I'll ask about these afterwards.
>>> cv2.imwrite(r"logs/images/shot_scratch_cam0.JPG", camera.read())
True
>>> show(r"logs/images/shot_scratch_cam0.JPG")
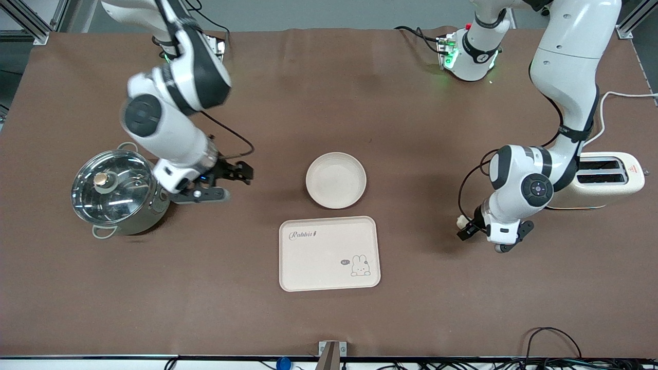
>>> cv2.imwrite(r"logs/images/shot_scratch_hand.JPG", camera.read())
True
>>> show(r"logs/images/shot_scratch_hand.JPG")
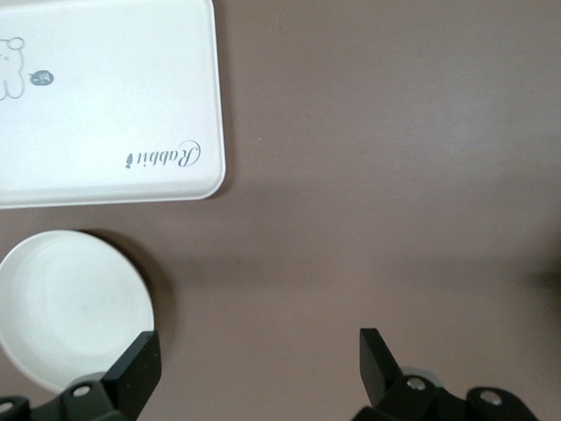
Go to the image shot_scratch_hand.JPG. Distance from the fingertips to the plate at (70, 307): 0.347 metres.
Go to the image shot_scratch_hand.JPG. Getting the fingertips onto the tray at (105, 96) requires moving 0.178 metres left, 0.160 metres up and 0.221 metres forward.
